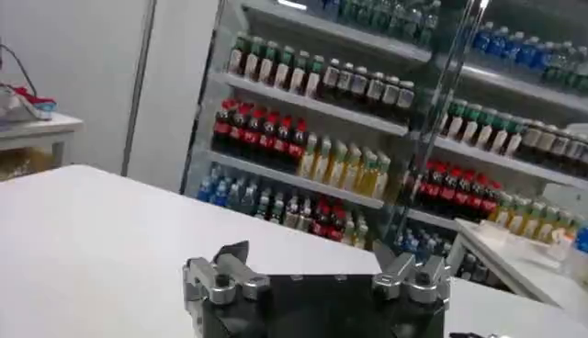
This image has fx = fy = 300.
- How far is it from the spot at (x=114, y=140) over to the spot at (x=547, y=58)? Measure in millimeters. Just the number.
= 2478
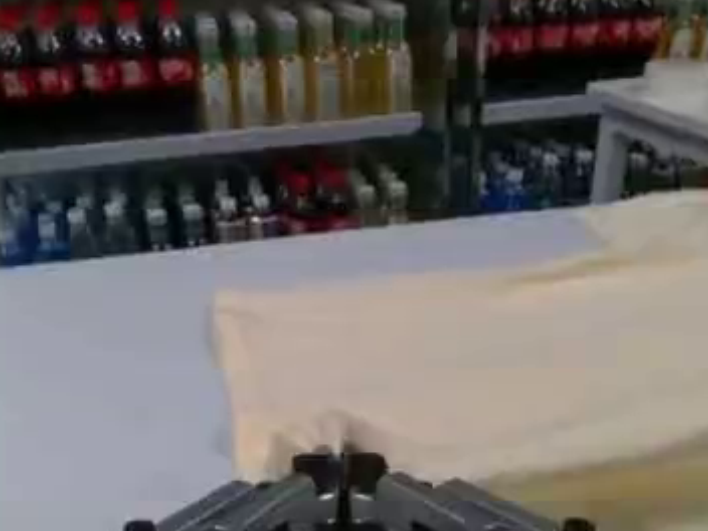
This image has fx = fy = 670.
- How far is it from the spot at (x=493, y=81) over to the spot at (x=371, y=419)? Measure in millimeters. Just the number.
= 1200
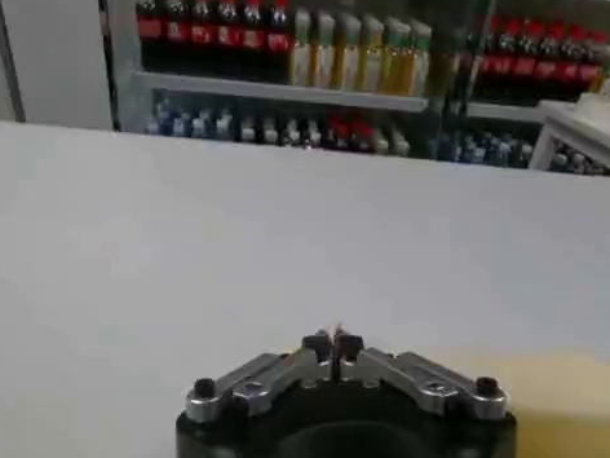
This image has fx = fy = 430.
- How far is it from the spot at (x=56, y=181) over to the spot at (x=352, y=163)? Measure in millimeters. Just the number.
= 349
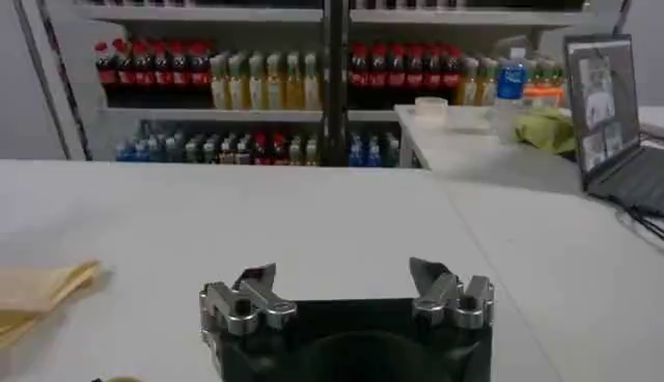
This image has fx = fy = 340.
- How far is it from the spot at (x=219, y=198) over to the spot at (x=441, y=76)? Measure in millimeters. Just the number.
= 1088
